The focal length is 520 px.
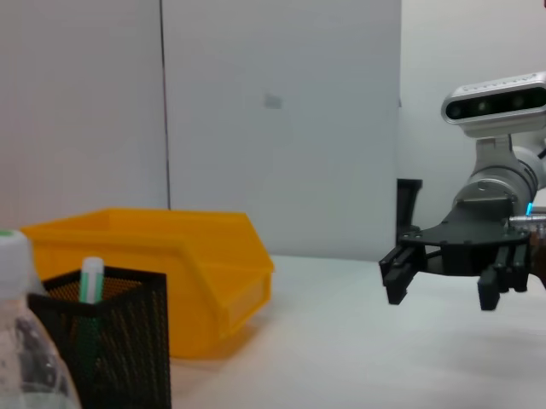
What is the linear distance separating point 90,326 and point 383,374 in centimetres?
25.7

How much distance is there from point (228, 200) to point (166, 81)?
0.763ft

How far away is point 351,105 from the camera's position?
82.8cm

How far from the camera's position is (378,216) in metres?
0.85

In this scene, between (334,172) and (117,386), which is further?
(334,172)

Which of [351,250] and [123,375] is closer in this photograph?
[123,375]

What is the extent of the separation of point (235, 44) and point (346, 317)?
500 millimetres

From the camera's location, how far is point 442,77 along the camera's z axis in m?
2.42

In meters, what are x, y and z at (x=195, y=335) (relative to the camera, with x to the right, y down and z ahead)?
(-0.065, 0.117, 0.472)

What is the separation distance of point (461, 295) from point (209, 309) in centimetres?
35.3

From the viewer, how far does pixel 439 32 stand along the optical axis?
2388mm

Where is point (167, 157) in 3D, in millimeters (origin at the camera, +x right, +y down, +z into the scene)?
(-177, -89, 926)

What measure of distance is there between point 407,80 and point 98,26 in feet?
6.47

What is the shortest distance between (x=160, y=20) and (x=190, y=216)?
1.479 ft

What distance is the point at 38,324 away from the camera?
6.93 inches

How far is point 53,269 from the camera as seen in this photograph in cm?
51.8

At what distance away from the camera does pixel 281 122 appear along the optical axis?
2.829ft

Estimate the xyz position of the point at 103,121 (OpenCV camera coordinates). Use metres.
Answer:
(-0.237, -0.124, 0.757)

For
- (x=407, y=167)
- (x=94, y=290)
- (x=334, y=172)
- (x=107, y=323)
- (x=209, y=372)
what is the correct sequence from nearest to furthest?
(x=107, y=323) → (x=94, y=290) → (x=209, y=372) → (x=334, y=172) → (x=407, y=167)

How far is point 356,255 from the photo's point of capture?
0.86 m

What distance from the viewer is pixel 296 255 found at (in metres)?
0.89

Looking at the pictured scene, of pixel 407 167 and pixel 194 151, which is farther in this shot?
pixel 407 167

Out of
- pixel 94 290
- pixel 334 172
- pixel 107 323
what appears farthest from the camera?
pixel 334 172
